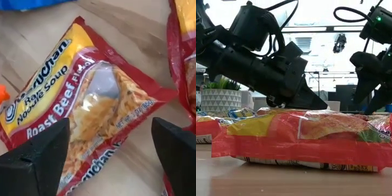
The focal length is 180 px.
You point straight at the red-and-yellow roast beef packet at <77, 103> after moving 2.5 cm left and 0.5 cm up.
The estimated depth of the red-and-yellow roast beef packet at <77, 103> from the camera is 13.3 cm.
